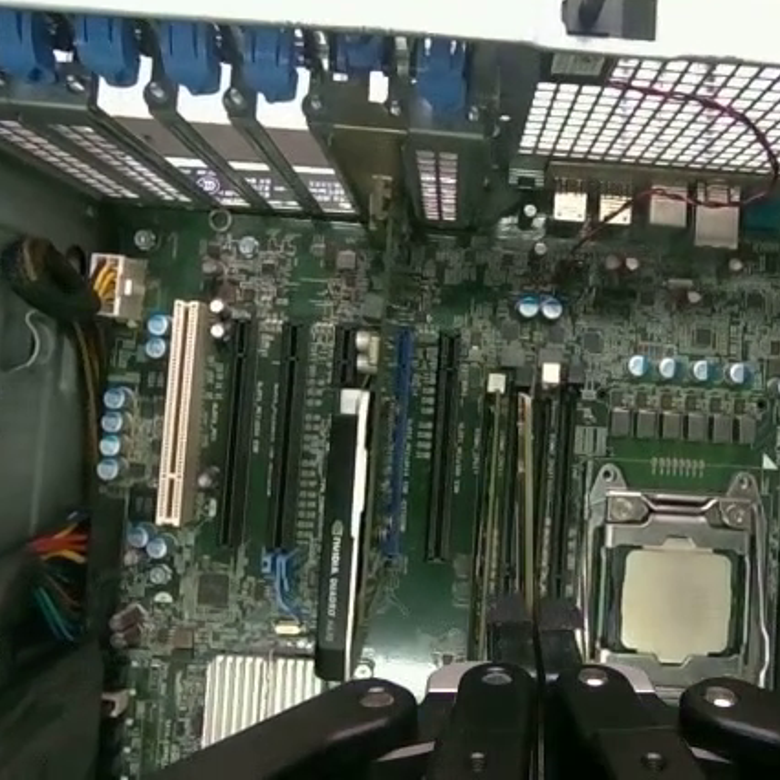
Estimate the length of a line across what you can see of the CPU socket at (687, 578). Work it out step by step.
Real size ≈ 7.3 cm
Endpoints: (583, 578), (762, 578)
Apparent size = 762 − 583 = 179 px
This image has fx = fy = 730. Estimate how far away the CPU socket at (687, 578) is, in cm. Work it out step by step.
Depth = focal length × real size ÷ apparent size = 730 × 7.3 ÷ 179 = 29.8 cm
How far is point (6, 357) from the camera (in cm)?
23.4
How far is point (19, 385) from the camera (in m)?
0.243
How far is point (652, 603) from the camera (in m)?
0.285
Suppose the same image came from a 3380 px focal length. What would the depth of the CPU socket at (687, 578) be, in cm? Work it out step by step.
Depth = focal length × real size ÷ apparent size = 3380 × 7.3 ÷ 179 = 137.8 cm
